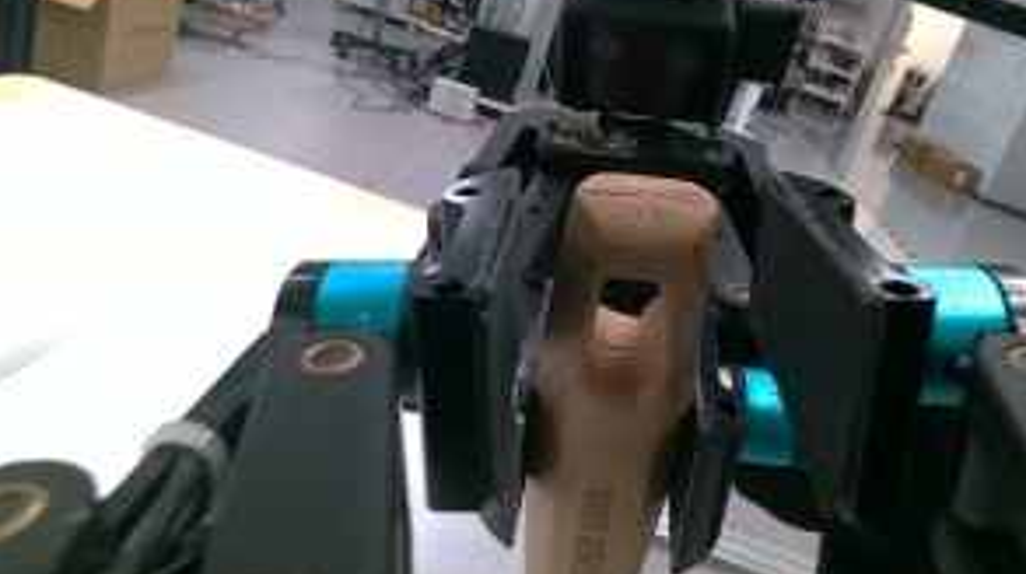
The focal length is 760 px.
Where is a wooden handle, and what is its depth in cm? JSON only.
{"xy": [614, 365], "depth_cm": 12.0}
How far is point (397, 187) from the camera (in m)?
2.400
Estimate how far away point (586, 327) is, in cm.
12.2
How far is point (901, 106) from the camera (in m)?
4.873
